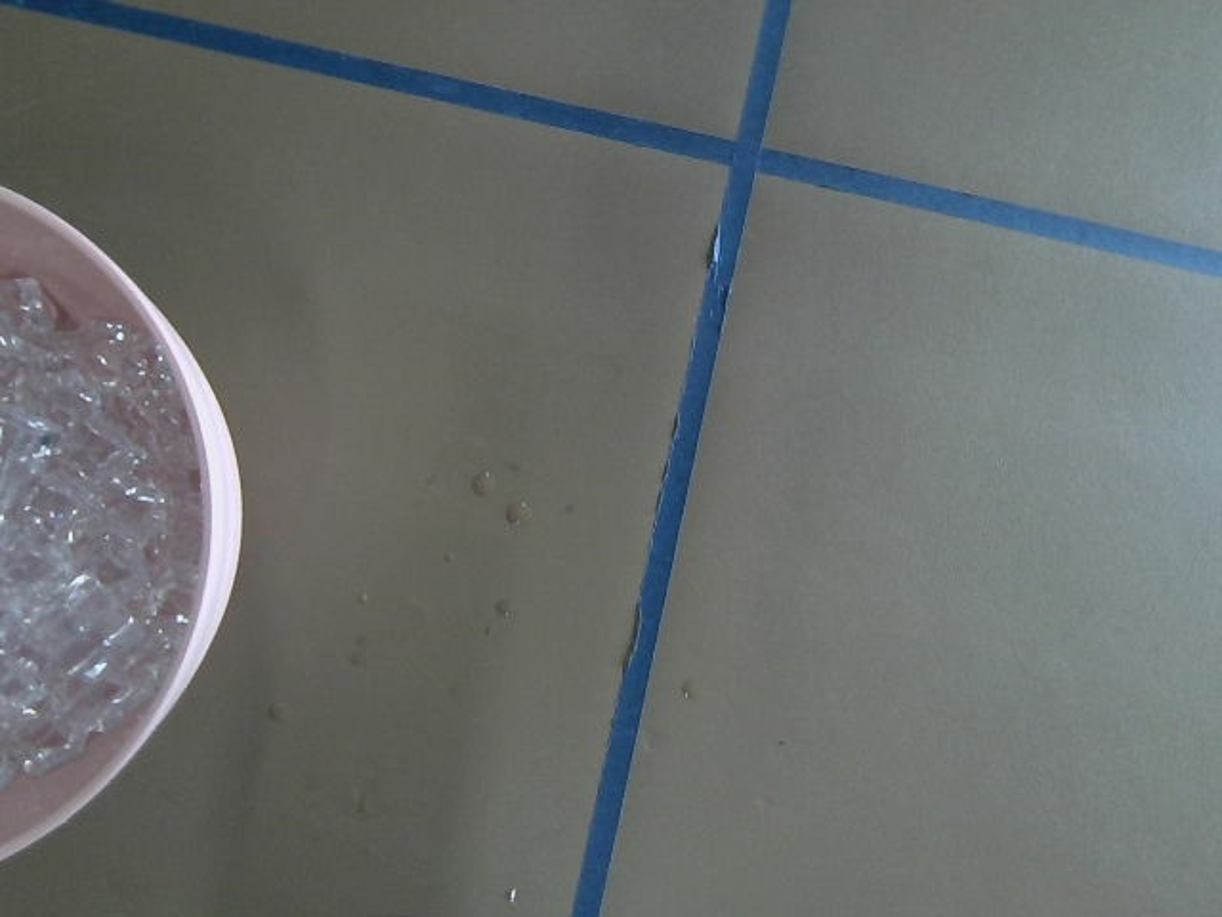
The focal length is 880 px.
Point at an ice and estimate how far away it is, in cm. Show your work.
Pixel: (100, 467)
Opposite edges: (101, 321), (101, 730)
Apparent size = 730 - 321 = 409 px
Actual size ~ 13.5 cm
Distance from the camera = focal length * actual size / apparent size = 880 * 13.5 / 409 = 29.0 cm
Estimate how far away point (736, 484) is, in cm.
34.3
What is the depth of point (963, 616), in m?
0.345
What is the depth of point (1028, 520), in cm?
34.7
